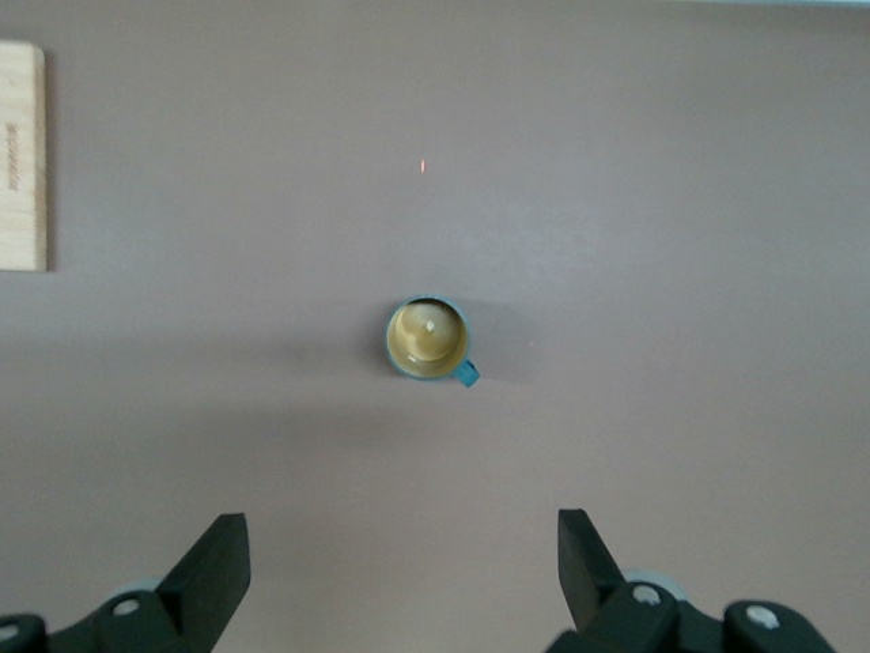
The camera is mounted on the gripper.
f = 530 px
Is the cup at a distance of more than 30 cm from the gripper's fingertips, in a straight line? yes
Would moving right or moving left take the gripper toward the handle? right
